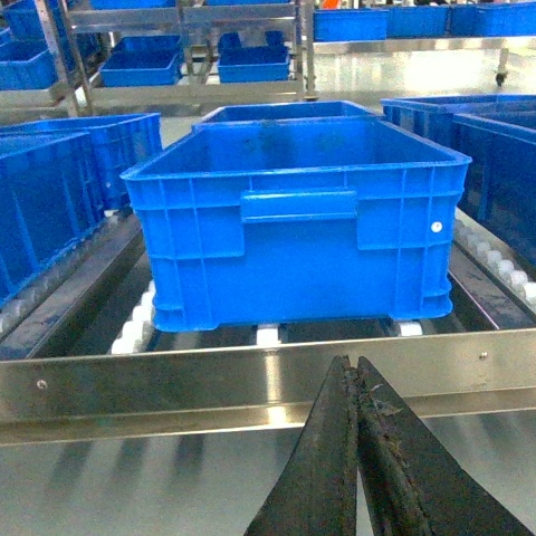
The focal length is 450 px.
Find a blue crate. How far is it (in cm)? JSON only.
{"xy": [318, 220], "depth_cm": 41.7}
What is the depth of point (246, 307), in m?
0.46
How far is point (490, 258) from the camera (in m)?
0.64
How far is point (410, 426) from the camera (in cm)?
7.8
